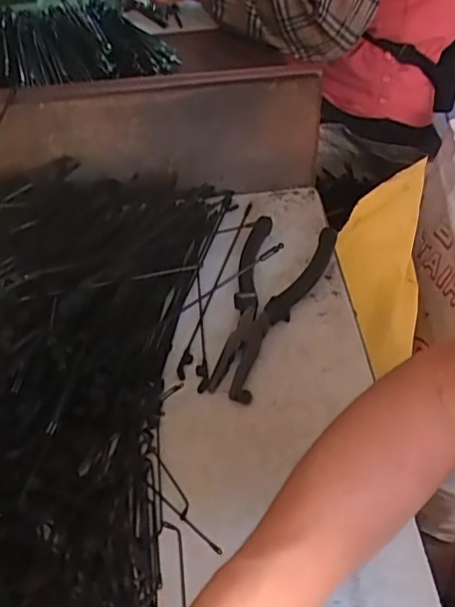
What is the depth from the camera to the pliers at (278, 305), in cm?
45.7
